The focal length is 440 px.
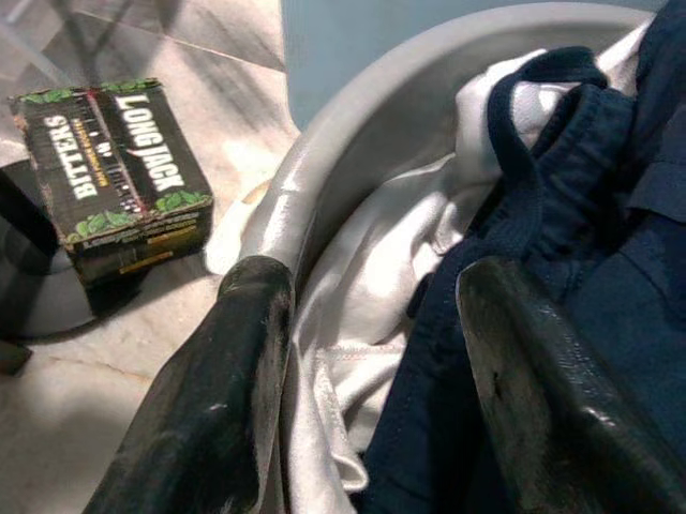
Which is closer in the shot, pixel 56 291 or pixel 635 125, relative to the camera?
pixel 635 125

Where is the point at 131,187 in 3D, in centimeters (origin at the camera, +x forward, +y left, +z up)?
(58.7, 29.1, 9.3)

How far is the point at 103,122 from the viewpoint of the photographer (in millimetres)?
616

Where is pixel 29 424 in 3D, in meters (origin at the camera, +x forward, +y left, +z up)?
(0.613, 0.448, -0.239)

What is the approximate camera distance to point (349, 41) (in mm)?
236

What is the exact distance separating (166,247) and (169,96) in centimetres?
34.4

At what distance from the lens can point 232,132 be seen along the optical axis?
0.834 m

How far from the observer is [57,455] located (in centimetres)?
60.7

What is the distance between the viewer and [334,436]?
0.407 feet

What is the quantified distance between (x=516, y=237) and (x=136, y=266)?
636 mm

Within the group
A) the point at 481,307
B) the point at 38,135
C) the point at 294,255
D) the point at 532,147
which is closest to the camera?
the point at 481,307

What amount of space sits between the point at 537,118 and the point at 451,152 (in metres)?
0.038

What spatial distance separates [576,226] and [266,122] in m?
0.779

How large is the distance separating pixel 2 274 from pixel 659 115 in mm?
789

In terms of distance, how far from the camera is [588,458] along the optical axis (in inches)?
2.19

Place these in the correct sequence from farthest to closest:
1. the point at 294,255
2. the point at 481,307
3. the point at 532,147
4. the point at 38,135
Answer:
the point at 38,135, the point at 532,147, the point at 294,255, the point at 481,307

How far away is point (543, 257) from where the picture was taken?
0.514ft

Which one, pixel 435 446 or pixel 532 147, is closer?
pixel 435 446

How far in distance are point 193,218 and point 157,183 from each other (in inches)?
2.73

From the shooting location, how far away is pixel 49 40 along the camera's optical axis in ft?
2.717

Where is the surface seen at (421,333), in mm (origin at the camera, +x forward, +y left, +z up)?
(144, -25, -26)

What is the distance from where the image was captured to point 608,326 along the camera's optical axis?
0.413 feet

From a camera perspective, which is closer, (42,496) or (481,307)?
(481,307)
